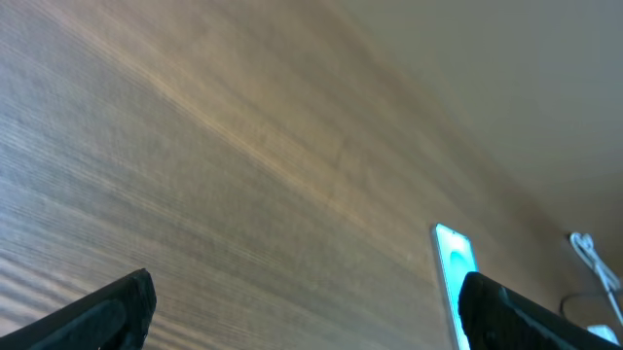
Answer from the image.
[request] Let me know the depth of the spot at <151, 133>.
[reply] 194 mm
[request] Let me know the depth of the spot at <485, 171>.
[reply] 581 mm
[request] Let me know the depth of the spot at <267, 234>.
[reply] 214 mm
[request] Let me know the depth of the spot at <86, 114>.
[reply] 174 mm
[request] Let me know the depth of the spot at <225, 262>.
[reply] 186 mm
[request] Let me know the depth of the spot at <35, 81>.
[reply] 165 mm
